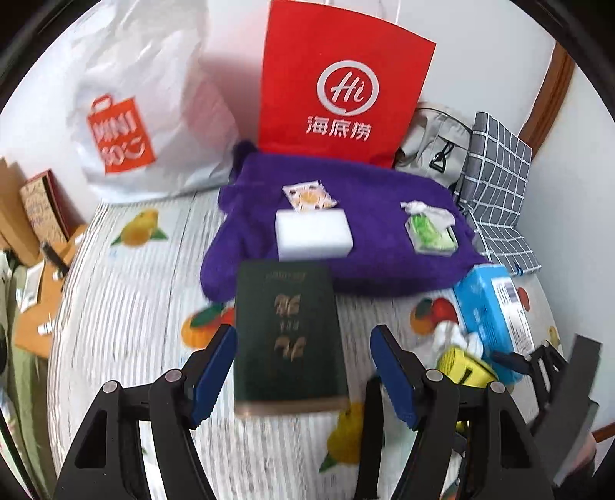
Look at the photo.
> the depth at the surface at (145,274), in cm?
22.9 centimeters
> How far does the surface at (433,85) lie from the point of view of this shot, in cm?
32.3 centimeters
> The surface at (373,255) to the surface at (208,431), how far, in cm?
26.2 centimeters
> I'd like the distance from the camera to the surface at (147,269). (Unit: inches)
9.1 inches
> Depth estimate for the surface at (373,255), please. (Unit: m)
0.280 meters
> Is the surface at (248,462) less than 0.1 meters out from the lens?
no
